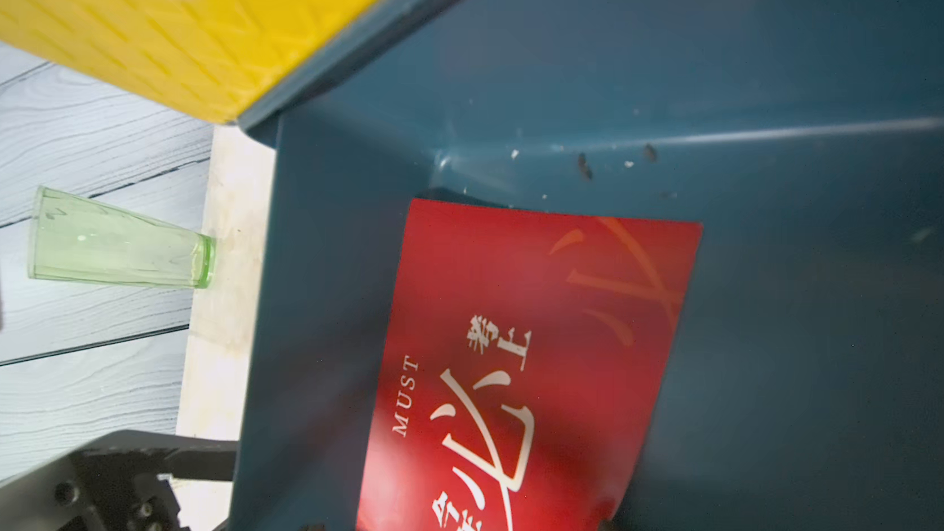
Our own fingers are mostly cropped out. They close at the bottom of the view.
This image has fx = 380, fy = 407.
gripper lateral delta to the green cup (millimeters; positive means right): -349
TCP advance needed to reach the green cup (millimeters): 277
